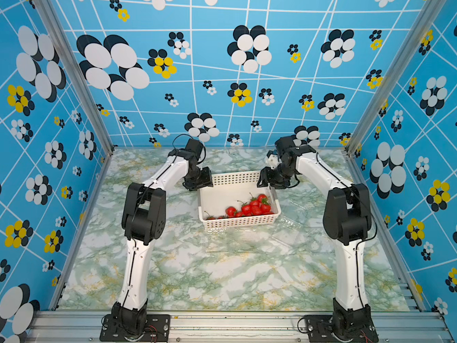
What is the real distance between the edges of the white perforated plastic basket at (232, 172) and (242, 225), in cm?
22.4
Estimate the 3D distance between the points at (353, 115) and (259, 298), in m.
0.863
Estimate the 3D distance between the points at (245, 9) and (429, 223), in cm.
90.9
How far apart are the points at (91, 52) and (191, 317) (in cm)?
96.4
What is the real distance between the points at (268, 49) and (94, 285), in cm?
100.9
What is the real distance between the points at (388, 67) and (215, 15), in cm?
67.0
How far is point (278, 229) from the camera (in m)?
0.963
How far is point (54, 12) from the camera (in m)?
0.804
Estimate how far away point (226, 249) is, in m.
0.911
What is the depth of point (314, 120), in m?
1.129
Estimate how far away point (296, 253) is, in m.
0.898
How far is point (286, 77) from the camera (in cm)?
99.1
